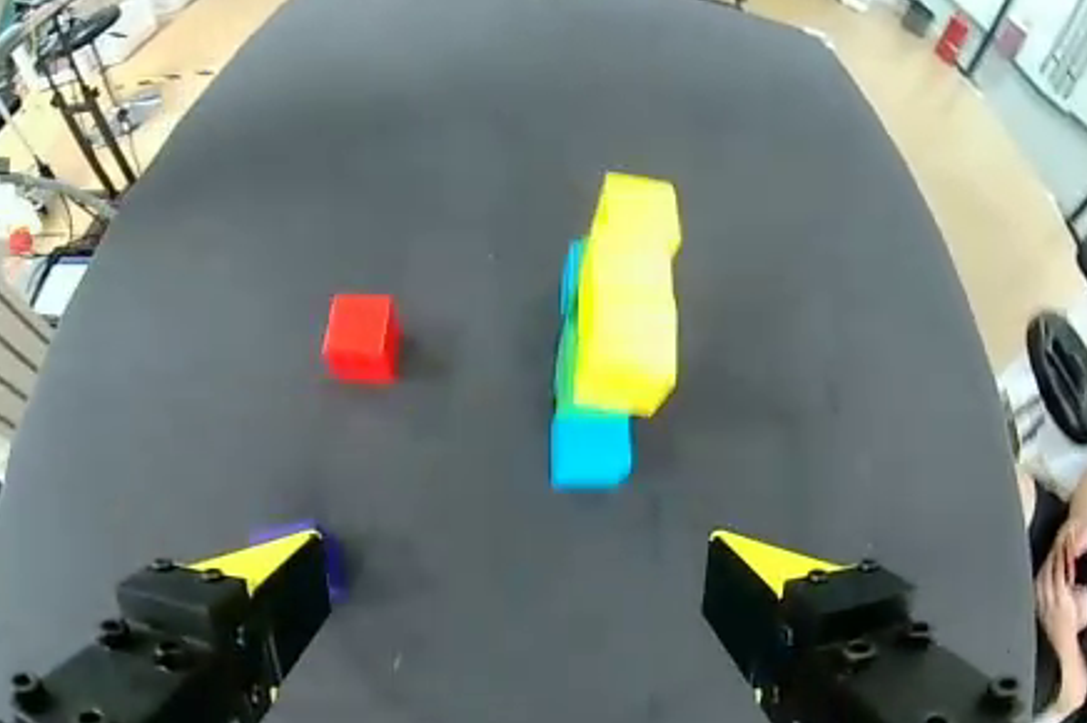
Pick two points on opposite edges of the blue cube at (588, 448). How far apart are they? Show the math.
True size ≈ 3.3 cm
Opposite edges: (552, 448), (632, 448)
Apparent size = 632 − 552 = 80 px
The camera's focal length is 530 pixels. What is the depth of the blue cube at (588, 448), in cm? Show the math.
Depth = focal length × true size / apparent size = 530 × 3.3 / 80 = 21.9 cm
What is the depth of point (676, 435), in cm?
25.0
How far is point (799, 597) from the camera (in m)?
0.065
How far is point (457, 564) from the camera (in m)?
0.213
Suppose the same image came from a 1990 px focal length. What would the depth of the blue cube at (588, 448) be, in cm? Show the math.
Depth = focal length × true size / apparent size = 1990 × 3.3 / 80 = 82.1 cm
